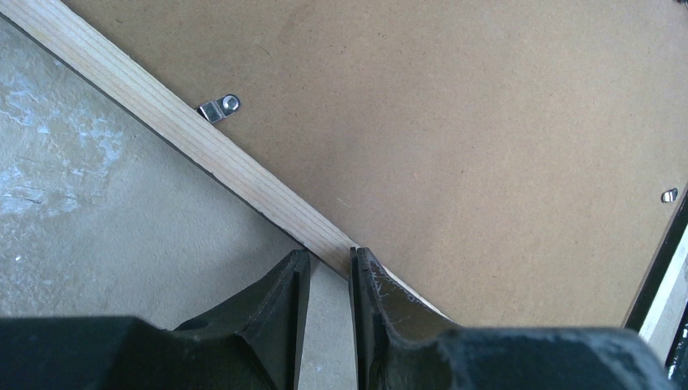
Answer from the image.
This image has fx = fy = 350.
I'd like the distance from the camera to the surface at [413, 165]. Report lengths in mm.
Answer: 174
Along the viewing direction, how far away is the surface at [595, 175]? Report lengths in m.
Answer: 0.232
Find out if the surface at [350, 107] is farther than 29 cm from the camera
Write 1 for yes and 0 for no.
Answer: 0
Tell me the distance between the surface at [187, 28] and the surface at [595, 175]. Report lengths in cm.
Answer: 25.4
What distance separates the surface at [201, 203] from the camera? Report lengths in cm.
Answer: 14.2
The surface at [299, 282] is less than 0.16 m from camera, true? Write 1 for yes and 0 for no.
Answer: 1
